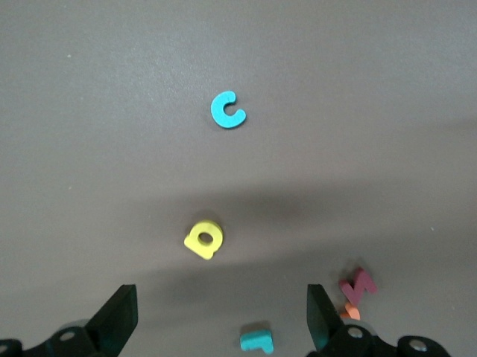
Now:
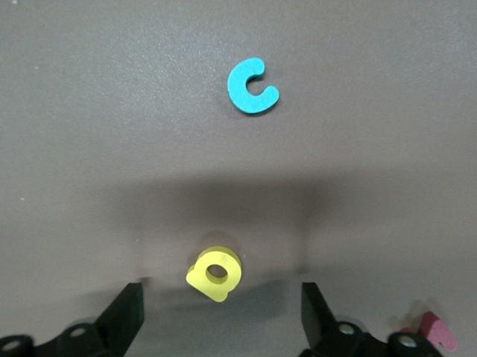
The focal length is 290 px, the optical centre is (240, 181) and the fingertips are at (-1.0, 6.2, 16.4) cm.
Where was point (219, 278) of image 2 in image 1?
[207, 242]
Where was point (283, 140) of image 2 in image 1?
[250, 146]
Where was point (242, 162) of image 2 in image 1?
[222, 161]
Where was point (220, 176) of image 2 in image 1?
[207, 171]
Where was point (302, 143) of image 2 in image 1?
[264, 147]
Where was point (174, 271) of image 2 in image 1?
[175, 238]
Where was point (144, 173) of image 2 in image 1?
[154, 169]
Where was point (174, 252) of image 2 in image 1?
[175, 224]
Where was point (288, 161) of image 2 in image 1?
[254, 160]
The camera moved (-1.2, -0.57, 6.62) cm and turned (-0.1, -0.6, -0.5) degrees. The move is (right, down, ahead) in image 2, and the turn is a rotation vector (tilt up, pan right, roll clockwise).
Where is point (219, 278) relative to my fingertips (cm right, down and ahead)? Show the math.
In image 1: (207, 242)
Lens distortion: small
Without the rotation = (207, 242) rotated by (0.1, 0.6, 0.5) degrees = (210, 241)
Disparity in y = 241 − 278 = -37 px
Pixels from centre = 241 − 181 = 60 px
Depth = (focal length × move down − pixels from centre × move ahead) / disparity = (290 × (-0.57) − 60 × 6.62) / (-37) = (-165.3 − 397.2) / (-37) = -562.5 / (-37) = 15.2 cm
Right of the camera = (x − centre x) × depth / focal length = (219 − 240) × 15.2 / 290 = -1.1 cm
Down from the camera = (y − centre y) × depth / focal length = (278 − 181) × 15.2 / 290 = 5.1 cm
Offset = (right, down, depth) − fingertips = (-1.1, 5.1, 15.2) − (-1.0, 6.2, 16.4) = (-0.1, -1.1, -1.2) cm
Between the fingers? maybe
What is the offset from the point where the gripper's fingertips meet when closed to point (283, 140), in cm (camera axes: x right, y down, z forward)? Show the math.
In image 1: (250, 146)
Lens distortion: small
Without the rotation = (250, 146) rotated by (0.1, 0.6, 0.5) degrees = (253, 146)
Disparity in x = 253 − 283 = -30 px
Pixels from centre = 253 − 240 = 13 px
Depth = (focal length × move right − pixels from centre × move ahead) / disparity = (290 × (-1.2) − 13 × 6.62) / (-30) = (-348 − 86.06) / (-30) = -434.06 / (-30) = 14.5 cm
Right of the camera = (x − centre x) × depth / focal length = (283 − 240) × 14.5 / 290 = 2.1 cm
Down from the camera = (y − centre y) × depth / focal length = (140 − 181) × 14.5 / 290 = -2.0 cm
Offset = (right, down, depth) − fingertips = (2.1, -2.0, 14.5) − (-1.0, 6.2, 16.4) = (3.1, -8.2, -1.9) cm
Between the fingers? no
